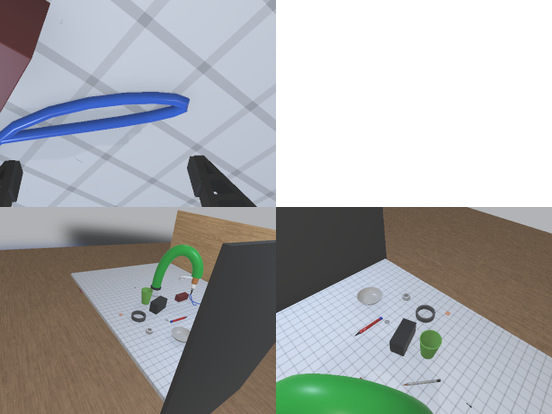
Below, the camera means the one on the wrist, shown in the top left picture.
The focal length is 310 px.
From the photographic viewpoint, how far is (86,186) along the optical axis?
192 millimetres

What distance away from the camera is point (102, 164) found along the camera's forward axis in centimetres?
18.1

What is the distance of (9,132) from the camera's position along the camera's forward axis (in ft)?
0.498

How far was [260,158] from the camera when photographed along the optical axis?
0.624 feet

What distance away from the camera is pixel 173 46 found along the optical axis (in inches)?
5.52

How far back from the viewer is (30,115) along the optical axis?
0.150 metres

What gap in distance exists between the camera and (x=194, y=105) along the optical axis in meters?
0.161

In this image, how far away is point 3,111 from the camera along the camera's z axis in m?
0.151
